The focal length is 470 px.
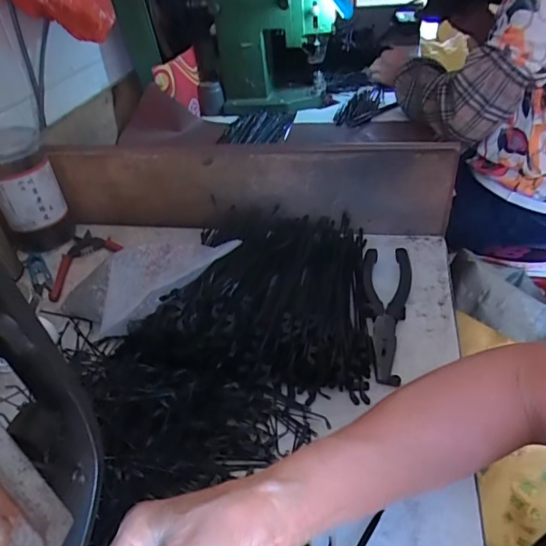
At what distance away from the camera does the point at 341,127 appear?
0.898 meters

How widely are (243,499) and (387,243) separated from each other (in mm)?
393

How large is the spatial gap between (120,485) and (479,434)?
250mm

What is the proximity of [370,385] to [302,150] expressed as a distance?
289 mm

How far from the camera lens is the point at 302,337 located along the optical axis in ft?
1.401

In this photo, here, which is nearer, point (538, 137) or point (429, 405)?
point (429, 405)

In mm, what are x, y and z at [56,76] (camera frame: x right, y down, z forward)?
(-345, -313, 742)

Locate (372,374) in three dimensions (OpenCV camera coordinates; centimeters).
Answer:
(8.8, 9.0, 41.1)

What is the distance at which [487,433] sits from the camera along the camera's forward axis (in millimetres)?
296

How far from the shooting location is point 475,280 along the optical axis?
749 mm

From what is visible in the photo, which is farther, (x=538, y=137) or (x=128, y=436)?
(x=538, y=137)

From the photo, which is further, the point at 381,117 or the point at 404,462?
the point at 381,117

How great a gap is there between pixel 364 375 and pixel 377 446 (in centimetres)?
13.4

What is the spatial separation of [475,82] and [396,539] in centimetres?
64.5

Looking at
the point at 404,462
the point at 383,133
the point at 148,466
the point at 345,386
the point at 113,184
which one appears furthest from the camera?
the point at 383,133

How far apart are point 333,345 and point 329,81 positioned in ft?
2.563

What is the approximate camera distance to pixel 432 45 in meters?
2.165

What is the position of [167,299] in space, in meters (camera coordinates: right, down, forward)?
(-0.096, 0.024, 0.426)

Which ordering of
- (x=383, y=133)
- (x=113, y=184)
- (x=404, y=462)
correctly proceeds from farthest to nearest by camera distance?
(x=383, y=133), (x=113, y=184), (x=404, y=462)

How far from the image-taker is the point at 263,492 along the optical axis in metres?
0.244

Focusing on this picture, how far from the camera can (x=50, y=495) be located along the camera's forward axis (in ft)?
0.593

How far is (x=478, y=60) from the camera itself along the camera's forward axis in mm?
696

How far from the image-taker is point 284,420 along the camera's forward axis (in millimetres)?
389
